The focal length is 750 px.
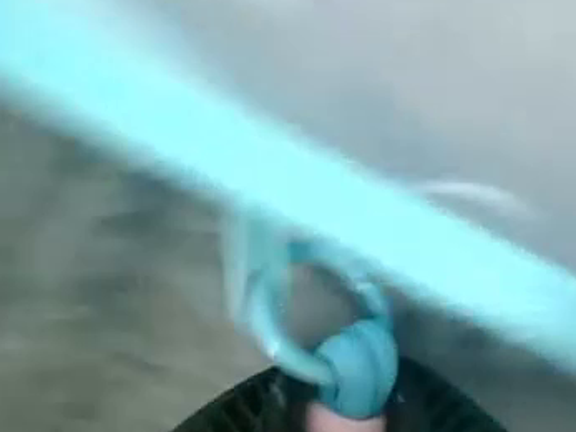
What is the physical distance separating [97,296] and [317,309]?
1.42 inches

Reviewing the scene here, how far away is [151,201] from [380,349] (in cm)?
4.4

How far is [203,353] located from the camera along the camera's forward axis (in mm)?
125

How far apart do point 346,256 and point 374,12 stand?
0.038 meters

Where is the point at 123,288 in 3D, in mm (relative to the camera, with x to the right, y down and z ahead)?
(-27, 12, 127)

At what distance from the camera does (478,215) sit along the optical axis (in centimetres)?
11.6

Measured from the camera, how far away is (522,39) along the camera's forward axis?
11.3cm

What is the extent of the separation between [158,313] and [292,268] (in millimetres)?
23

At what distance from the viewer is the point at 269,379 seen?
0.117 metres

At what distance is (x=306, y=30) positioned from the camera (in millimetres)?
121

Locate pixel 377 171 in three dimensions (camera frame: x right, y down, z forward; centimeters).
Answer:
(1.4, -0.7, 11.9)

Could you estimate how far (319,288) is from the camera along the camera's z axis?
12.4cm

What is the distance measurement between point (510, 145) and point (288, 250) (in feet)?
0.129

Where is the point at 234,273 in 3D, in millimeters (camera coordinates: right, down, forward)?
(-9, 9, 123)

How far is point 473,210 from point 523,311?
0.018 metres

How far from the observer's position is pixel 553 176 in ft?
0.371

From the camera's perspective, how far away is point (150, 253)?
0.411 feet

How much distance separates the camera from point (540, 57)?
0.113 meters
